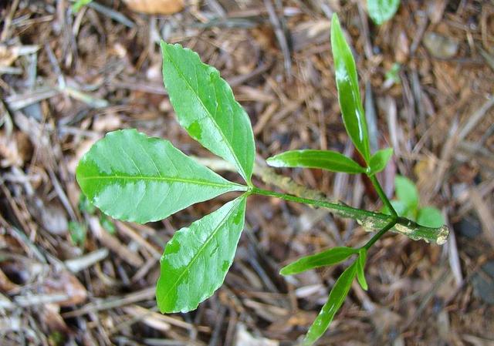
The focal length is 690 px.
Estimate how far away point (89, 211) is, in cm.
43.9
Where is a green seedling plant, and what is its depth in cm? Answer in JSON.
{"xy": [412, 204], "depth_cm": 39.9}
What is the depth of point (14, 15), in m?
0.442
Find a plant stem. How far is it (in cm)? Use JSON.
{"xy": [368, 217], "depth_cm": 27.4}
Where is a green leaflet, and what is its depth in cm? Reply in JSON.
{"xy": [144, 177], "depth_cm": 26.7}
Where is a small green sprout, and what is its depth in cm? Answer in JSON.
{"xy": [231, 138], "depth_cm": 27.4}
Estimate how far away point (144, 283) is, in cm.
44.2
